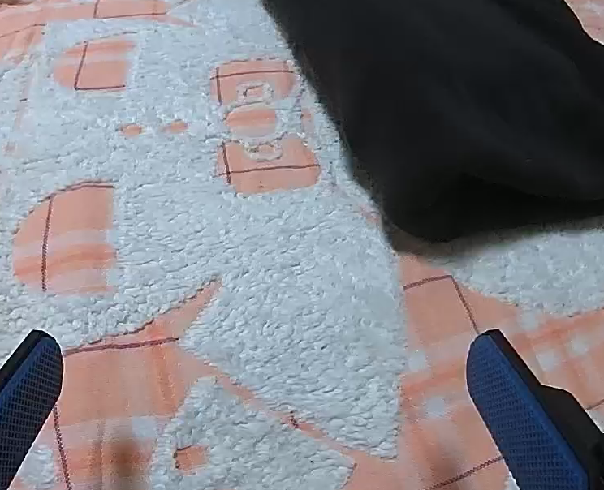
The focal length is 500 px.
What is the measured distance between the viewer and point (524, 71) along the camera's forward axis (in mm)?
219

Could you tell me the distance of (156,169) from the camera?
21.4 centimetres

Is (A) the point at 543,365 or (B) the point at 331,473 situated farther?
(A) the point at 543,365

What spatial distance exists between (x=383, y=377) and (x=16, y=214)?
0.161m

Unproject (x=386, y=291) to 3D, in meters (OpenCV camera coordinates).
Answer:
(0.033, 0.018, 0.193)

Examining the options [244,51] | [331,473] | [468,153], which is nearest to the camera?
[331,473]

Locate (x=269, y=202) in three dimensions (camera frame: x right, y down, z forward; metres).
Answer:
(-0.014, -0.018, 0.212)

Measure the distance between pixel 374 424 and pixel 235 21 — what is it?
0.255 m

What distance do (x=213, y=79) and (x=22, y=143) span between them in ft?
0.356

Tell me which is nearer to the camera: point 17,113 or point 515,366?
point 515,366

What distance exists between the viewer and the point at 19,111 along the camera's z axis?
223mm

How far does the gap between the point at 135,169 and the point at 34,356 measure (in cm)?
12.9

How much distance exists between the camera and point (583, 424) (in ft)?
0.258

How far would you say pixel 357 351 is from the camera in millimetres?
178

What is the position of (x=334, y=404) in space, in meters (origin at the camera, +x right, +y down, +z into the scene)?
(0.012, 0.055, 0.167)

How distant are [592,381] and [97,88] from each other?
0.929ft

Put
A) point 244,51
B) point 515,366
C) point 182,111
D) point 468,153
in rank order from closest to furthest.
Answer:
1. point 515,366
2. point 468,153
3. point 182,111
4. point 244,51

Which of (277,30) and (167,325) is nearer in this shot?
(167,325)

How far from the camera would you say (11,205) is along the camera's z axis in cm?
18.8

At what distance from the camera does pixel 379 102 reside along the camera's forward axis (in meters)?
0.201

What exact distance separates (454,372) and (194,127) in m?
0.162

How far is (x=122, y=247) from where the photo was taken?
0.185 meters

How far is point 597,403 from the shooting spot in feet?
0.609
